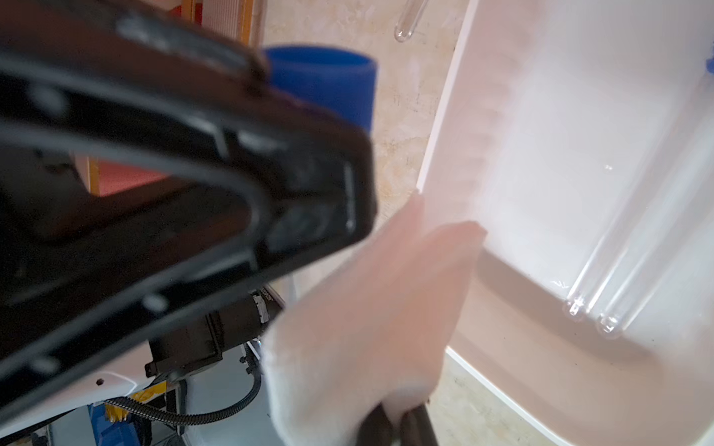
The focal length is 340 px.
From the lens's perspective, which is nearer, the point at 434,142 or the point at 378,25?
the point at 434,142

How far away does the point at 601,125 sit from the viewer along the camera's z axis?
0.177m

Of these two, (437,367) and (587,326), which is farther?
(587,326)

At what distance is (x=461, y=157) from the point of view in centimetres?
20.9

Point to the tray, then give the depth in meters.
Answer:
[550, 125], 0.196 meters

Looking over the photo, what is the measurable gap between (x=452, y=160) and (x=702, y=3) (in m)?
0.136

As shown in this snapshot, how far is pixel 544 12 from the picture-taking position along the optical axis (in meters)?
0.190

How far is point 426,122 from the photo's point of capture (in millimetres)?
264

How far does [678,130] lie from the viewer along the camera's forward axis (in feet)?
0.504

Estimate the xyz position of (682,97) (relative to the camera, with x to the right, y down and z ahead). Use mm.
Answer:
(163, -59, 151)

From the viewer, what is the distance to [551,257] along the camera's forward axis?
0.206 m

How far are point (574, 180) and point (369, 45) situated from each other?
202 mm

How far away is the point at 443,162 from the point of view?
7.84 inches

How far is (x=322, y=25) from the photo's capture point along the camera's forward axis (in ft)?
1.104

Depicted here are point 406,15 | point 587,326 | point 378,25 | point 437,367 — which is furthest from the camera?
point 378,25

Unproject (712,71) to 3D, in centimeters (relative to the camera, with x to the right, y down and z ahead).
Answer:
(16.9, -6.7, 14.2)

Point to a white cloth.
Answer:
(366,319)

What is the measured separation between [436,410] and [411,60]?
28.0cm

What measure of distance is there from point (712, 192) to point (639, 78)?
2.54 inches
